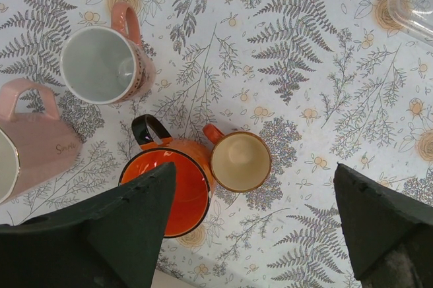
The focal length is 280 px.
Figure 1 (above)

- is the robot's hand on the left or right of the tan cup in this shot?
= right
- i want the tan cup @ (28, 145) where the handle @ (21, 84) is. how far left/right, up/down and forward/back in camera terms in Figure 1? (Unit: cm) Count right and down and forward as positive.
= [-0.3, -5.3, -0.4]
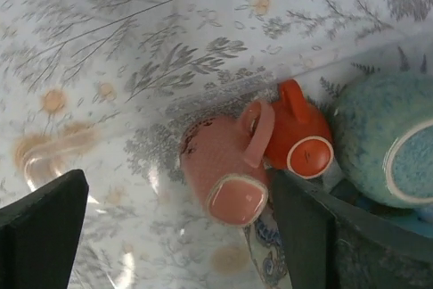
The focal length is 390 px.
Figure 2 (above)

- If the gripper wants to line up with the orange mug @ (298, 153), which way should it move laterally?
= right
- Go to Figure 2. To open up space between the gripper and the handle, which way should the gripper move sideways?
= left
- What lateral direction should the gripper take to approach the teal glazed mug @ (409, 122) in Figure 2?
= right
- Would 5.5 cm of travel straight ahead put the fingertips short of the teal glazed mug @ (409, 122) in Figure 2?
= yep
